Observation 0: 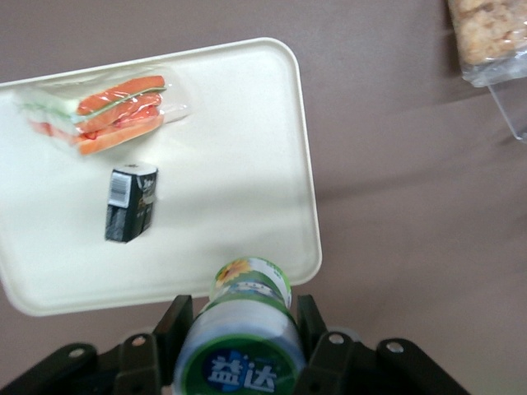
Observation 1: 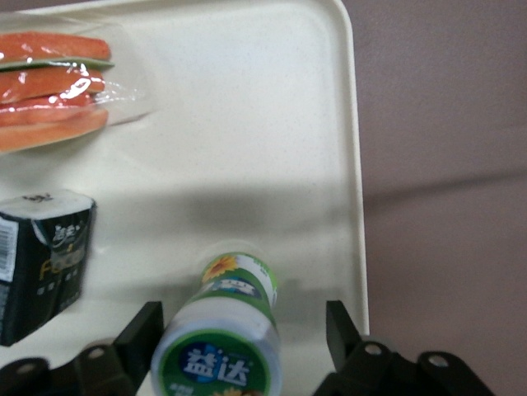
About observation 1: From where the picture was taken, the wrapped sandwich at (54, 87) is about 15 cm away.
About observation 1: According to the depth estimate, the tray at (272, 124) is 19 cm from the camera.
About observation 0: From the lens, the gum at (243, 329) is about 12 cm away.
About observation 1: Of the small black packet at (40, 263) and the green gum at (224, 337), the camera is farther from the small black packet.
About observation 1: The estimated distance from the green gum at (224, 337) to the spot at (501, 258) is 18 cm.
